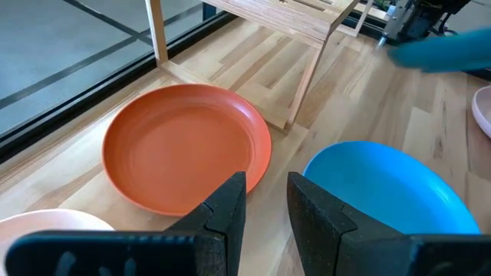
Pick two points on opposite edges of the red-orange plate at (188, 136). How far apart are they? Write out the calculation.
Real span ≈ 19.4 cm
Edge pixels: (108, 174), (262, 119)
Apparent span = √((262 − 108)² + (174 − 119)²) = 164 px
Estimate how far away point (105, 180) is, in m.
0.286
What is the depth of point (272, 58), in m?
0.485
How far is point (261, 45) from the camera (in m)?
0.510
